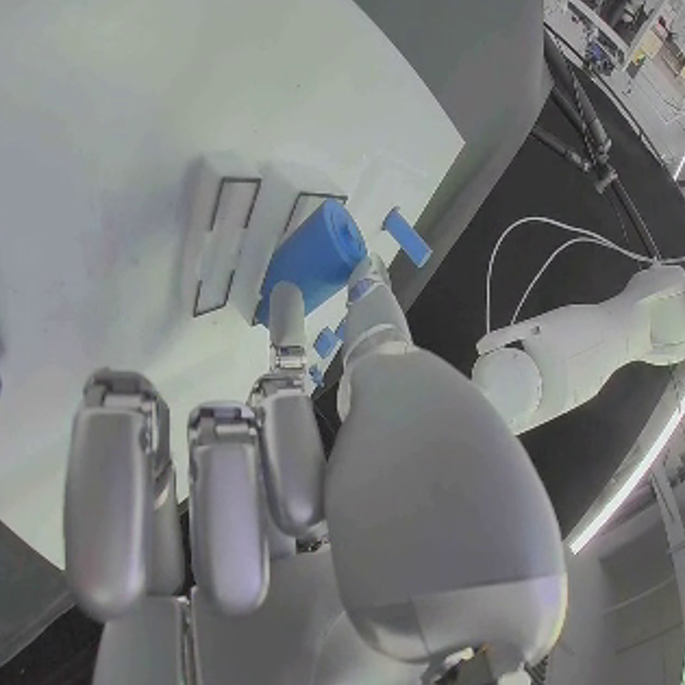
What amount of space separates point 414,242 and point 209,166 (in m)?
0.17

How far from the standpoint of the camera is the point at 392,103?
0.481ft

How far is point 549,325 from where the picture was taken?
320mm

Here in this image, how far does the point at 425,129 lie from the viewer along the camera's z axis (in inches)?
7.64

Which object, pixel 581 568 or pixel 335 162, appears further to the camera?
pixel 581 568

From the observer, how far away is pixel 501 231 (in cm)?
64.0

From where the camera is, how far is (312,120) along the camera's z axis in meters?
0.12

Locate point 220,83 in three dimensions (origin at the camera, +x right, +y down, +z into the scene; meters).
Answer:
(-0.038, -0.066, 0.075)

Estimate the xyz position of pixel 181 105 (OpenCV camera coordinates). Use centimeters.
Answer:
(-4.8, -5.8, 7.1)

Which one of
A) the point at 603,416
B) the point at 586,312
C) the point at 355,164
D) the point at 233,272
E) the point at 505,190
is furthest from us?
the point at 603,416

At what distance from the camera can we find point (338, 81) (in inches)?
4.33

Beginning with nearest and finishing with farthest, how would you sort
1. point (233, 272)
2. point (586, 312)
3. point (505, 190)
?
point (233, 272)
point (586, 312)
point (505, 190)

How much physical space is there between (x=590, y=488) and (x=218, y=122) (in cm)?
128.0

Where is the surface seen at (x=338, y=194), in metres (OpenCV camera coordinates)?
(-0.002, -0.058, 0.138)

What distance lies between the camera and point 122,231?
8.0 centimetres

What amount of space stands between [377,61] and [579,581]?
109.19 inches

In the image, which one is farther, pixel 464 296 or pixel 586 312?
pixel 464 296

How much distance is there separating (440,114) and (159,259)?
0.21m

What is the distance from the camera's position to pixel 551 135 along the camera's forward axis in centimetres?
52.3

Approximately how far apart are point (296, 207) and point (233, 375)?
130 mm

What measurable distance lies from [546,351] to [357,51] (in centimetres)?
33.5

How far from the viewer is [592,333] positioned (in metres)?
0.30

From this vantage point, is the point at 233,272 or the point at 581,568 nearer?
the point at 233,272
